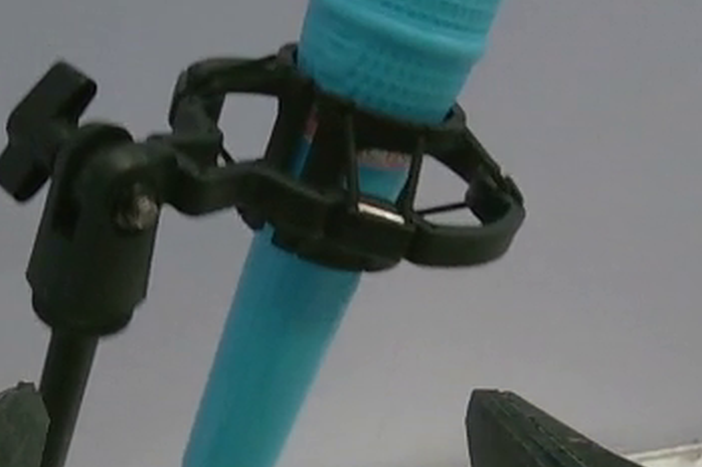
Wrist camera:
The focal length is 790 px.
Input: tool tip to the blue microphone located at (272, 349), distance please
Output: roughly 82 mm
